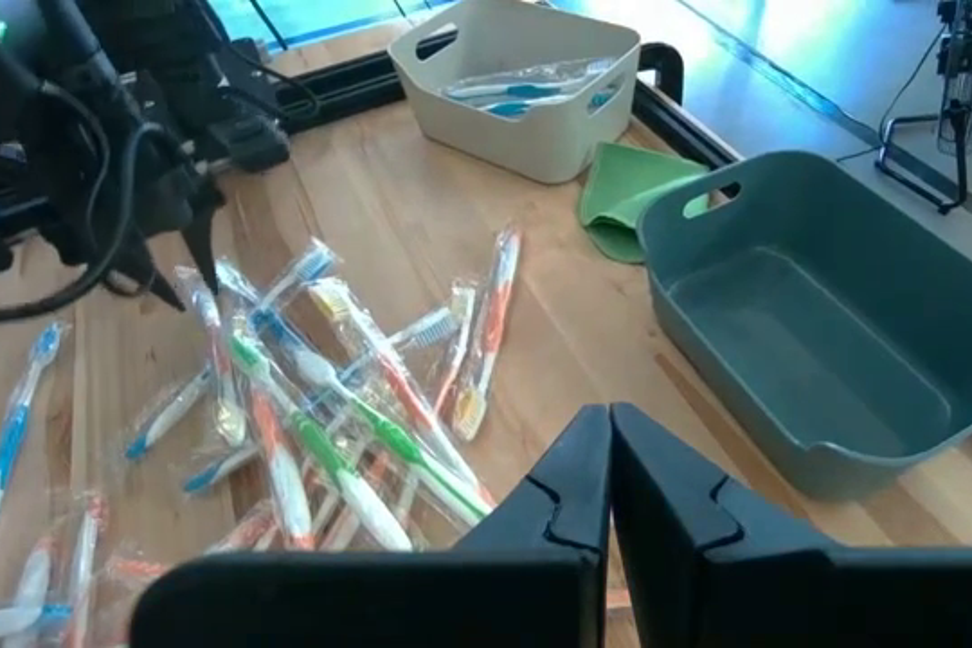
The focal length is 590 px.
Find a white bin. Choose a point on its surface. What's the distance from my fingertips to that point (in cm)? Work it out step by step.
Where the fingertips would meet: at (617, 422), depth: about 10.9 cm
White bin: at (519, 35), depth: about 55.9 cm
Forward = object depth - fingertip depth = 55.9 - 10.9 = 45.0 cm
Right of the fingertips: about -5.0 cm
Down from the fingertips: about -29.5 cm
Straight-line distance = sqrt(forward^2 + right^2 + down^2) = sqrt(45.0^2 + (-5.0)^2 + (-29.5)^2) = 54.0 cm
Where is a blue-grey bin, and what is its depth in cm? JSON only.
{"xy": [863, 344], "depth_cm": 36.9}
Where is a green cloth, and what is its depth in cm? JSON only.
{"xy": [634, 173], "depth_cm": 47.9}
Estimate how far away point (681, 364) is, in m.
0.376
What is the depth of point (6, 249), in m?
0.299
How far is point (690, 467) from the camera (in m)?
0.077
